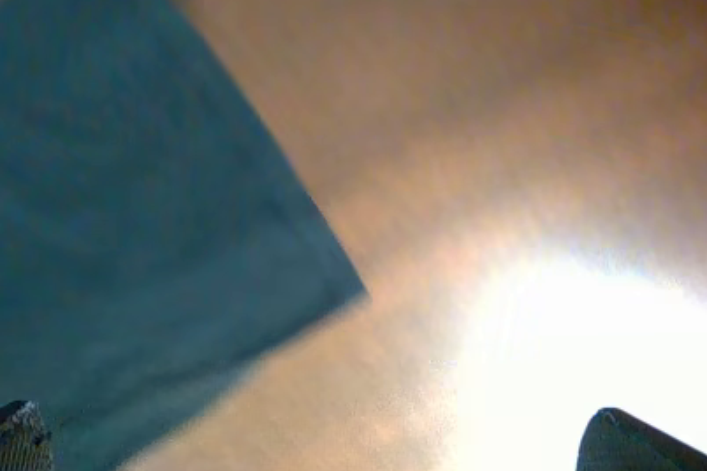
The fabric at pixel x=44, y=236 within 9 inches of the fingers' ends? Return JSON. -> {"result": false}
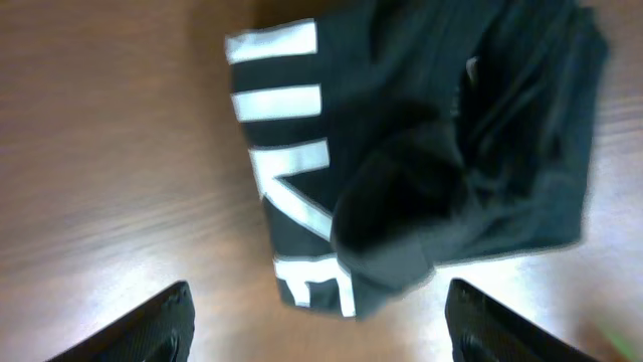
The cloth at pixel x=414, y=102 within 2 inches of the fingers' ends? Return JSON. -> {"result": false}
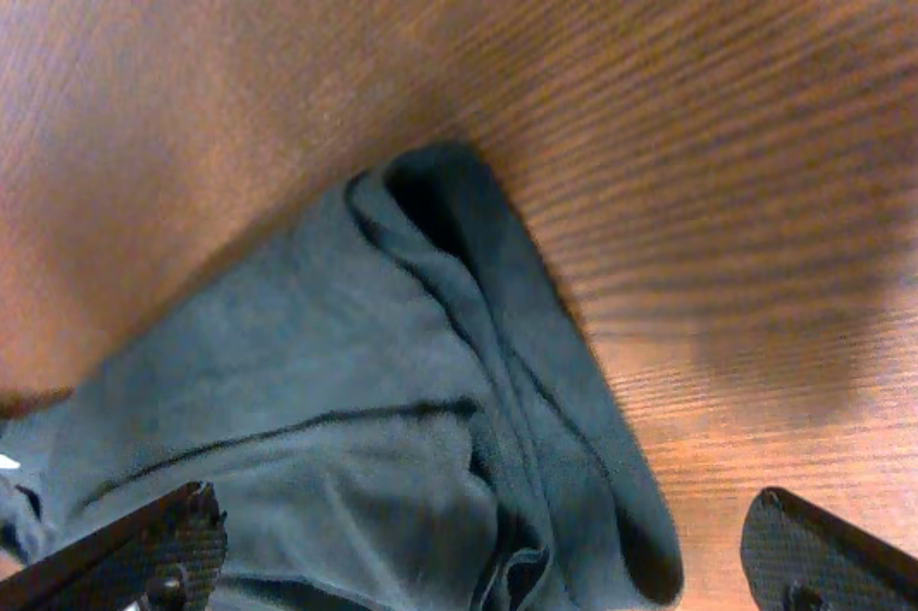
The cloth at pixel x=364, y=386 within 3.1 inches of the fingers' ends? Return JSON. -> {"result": false}
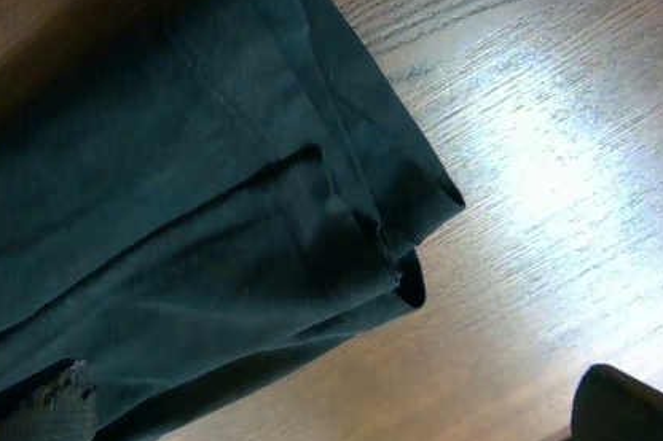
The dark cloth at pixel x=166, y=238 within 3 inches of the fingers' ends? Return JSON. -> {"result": false}
